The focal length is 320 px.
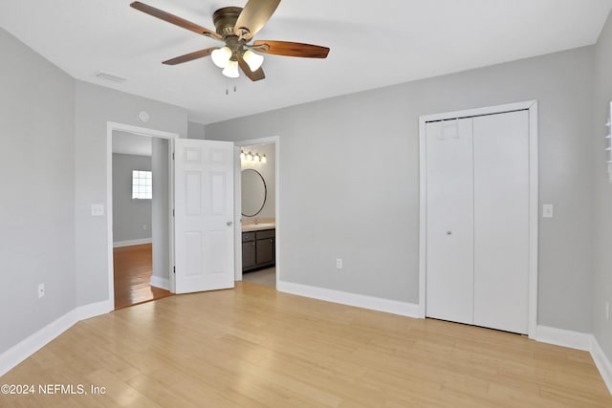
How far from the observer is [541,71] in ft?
9.18

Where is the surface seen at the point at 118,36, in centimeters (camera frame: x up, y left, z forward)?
(128, 144, 248)

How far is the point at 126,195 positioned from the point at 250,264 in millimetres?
5225

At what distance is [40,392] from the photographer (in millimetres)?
2090

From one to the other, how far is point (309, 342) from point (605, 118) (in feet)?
9.28

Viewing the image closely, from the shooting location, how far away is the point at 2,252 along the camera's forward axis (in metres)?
2.36

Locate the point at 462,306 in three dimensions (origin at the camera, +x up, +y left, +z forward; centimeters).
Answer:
(-100, -153, 317)

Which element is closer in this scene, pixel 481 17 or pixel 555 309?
pixel 481 17

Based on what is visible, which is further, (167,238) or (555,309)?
(167,238)

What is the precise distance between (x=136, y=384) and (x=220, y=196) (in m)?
2.70

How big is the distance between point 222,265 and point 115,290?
58.6 inches

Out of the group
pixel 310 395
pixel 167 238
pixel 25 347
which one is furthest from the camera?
pixel 167 238

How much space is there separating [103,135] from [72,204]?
835mm

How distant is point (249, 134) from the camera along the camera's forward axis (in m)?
4.73

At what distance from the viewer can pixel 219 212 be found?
4516 mm

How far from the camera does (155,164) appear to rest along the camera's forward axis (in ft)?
15.6

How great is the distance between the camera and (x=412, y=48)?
268cm

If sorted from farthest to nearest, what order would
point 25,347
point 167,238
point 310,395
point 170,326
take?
point 167,238
point 170,326
point 25,347
point 310,395

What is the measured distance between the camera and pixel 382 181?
359 centimetres

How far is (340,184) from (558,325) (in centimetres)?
243

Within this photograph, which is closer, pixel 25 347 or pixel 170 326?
pixel 25 347

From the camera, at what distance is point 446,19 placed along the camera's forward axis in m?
2.25

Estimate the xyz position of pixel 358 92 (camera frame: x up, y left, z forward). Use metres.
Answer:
(1.29, -0.60, 3.74)
